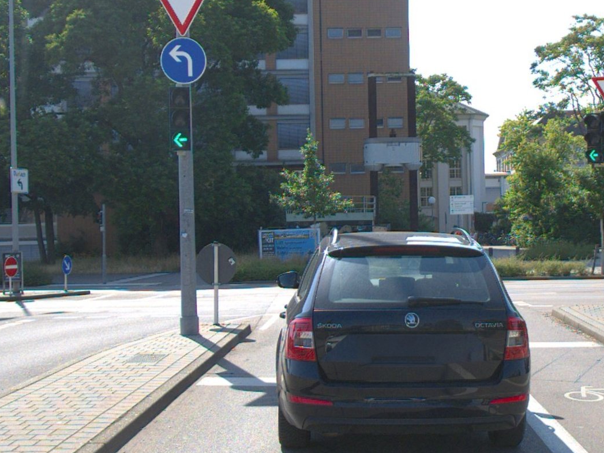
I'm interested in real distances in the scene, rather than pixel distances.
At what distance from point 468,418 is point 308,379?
38.2 inches

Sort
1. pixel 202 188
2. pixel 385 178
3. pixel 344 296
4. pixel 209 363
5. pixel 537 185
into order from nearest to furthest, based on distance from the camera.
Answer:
pixel 344 296
pixel 209 363
pixel 202 188
pixel 385 178
pixel 537 185

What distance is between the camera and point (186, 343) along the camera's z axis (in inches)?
459

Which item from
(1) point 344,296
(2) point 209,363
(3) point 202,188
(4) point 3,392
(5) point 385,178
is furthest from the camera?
(5) point 385,178

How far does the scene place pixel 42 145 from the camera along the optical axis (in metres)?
48.3

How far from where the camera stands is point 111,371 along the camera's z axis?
9.48m

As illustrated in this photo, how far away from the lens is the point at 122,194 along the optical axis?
50.8m

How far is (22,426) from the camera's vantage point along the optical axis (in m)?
6.94

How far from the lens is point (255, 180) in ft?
202

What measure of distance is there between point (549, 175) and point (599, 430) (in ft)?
224

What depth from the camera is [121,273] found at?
50.1 metres

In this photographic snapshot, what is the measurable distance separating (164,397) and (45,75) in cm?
4615

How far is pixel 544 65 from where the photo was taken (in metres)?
66.6

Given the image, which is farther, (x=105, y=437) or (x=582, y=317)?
(x=582, y=317)

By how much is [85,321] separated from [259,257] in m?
31.7

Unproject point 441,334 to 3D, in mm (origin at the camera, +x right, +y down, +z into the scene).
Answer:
(828, 610, 5481)

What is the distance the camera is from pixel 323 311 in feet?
18.6

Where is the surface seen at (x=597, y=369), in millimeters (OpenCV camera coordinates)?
(3161, 1461, 9759)

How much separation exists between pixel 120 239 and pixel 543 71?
104ft

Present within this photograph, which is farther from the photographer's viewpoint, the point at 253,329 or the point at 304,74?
the point at 304,74

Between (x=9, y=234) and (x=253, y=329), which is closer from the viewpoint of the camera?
(x=253, y=329)

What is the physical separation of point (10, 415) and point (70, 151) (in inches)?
1678

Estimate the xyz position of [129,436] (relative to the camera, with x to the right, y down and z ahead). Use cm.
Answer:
(-121, 141, 671)
